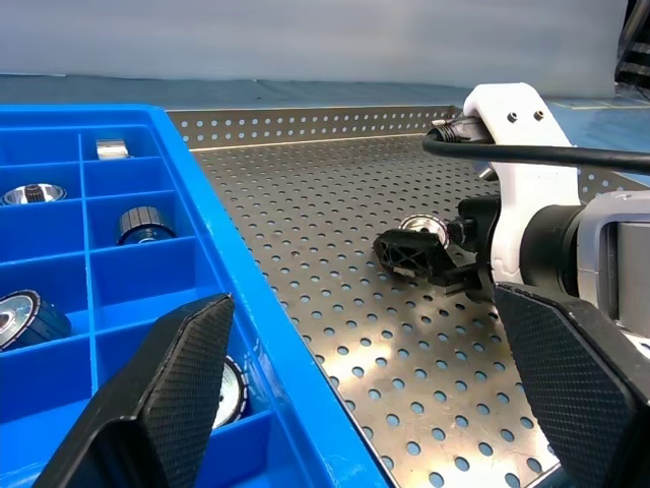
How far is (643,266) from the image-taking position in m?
0.15

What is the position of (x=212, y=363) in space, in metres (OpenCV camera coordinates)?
(-0.026, 0.026, 0.089)

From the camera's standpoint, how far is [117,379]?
6.4 centimetres

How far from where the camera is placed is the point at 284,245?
1.061 ft

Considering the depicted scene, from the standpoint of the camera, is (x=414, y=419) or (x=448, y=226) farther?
(x=448, y=226)

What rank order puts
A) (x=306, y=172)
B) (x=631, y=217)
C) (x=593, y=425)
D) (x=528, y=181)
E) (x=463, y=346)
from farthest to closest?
(x=306, y=172)
(x=463, y=346)
(x=528, y=181)
(x=631, y=217)
(x=593, y=425)

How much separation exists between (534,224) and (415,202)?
215 mm

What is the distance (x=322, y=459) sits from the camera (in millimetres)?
109

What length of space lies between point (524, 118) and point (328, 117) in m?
0.36

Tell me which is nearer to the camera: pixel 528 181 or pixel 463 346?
pixel 528 181

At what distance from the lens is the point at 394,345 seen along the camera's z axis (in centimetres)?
25.0

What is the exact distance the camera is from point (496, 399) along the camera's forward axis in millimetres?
227

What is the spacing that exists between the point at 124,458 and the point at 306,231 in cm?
28.7

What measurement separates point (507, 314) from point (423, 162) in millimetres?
431

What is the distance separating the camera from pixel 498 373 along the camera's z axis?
0.24 meters

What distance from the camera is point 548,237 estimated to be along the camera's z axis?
0.19 meters

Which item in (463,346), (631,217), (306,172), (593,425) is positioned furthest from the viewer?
(306,172)

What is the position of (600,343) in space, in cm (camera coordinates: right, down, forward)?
(4.7, 1.6, 6.8)

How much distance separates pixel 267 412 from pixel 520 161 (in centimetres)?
14.0

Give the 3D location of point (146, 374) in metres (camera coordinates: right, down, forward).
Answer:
(-0.030, 0.021, 0.066)

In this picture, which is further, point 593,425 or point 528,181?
point 528,181

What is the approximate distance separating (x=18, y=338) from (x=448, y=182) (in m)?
0.42

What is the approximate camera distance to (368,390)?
0.22 m
